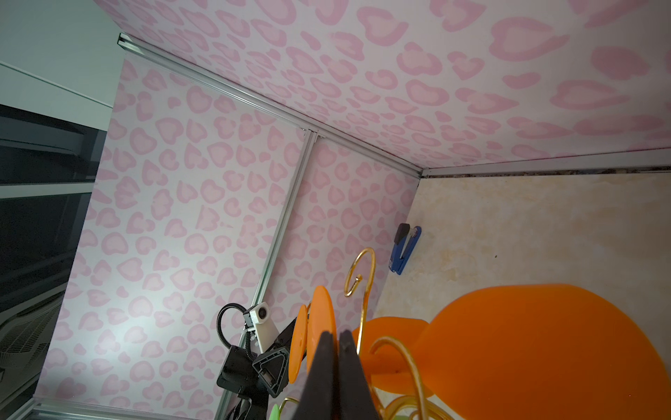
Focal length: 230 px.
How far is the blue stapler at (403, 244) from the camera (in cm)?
67.0
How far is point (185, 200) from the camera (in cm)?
73.6
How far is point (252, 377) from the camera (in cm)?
48.0
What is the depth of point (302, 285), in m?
0.839
